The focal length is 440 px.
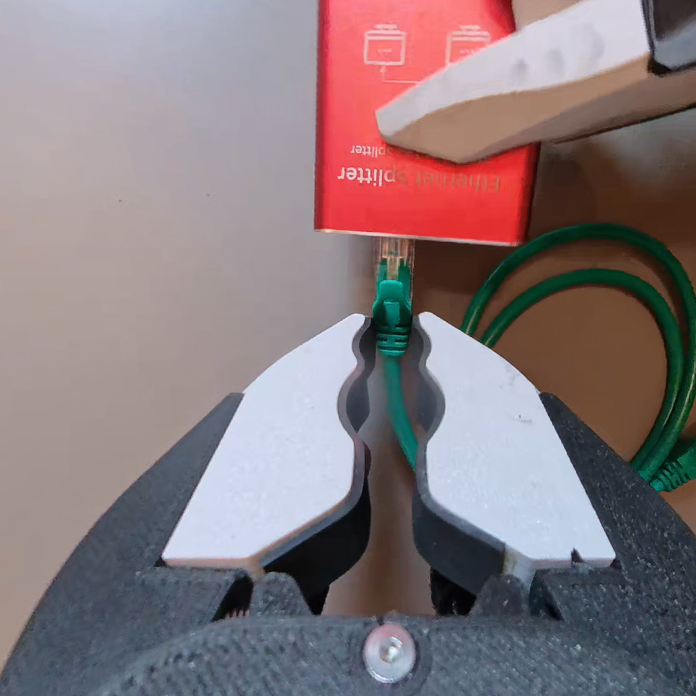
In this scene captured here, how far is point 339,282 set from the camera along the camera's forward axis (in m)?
0.16

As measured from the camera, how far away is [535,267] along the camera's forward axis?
174 millimetres

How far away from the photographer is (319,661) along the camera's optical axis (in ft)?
0.16

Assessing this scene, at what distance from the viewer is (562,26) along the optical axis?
0.08 m

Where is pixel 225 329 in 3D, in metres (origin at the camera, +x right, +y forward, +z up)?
(-0.041, 0.159, 0.006)

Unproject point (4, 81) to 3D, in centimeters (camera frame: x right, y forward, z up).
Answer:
(-9.8, 14.1, 7.7)

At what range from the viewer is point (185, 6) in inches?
5.73

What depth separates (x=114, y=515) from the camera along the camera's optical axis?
0.07 metres

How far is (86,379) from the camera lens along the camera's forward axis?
153 millimetres

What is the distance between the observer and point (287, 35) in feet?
0.49

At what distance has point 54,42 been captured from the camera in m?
0.14

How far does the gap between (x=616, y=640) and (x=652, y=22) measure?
96 mm

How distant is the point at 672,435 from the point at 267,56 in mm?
221

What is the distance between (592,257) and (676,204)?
1.91 inches

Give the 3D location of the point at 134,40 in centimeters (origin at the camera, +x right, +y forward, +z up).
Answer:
(-6.4, 14.5, 9.4)
